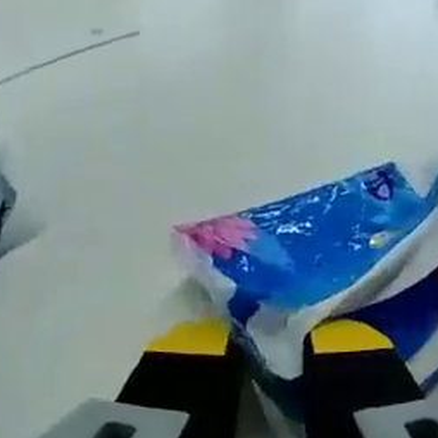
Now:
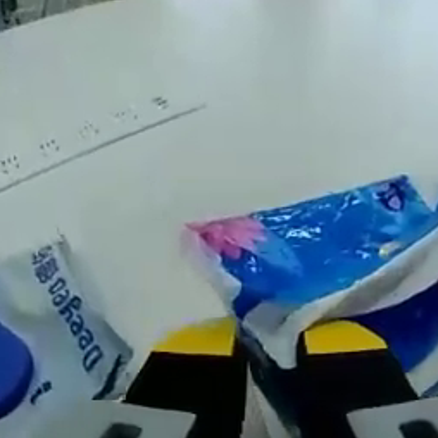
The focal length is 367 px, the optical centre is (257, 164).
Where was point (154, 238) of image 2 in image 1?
[67, 126]
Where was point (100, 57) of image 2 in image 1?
[52, 6]
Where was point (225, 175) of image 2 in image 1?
[142, 78]
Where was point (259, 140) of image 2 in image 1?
[181, 54]
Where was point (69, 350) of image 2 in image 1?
out of view
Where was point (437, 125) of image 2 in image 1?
[366, 46]
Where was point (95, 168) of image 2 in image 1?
[30, 82]
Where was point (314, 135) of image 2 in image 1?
[235, 49]
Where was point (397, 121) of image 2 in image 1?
[323, 42]
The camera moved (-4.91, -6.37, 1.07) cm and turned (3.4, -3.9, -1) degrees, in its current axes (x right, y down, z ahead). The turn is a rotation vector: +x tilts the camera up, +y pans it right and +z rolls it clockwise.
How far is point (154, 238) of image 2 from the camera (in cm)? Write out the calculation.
Match in image 1: (67, 126)
Lens distortion: too large to triangulate
Depth ≈ 23.3 cm
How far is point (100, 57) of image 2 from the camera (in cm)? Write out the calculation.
Match in image 1: (52, 6)
Lens distortion: too large to triangulate
Depth ≈ 48.0 cm
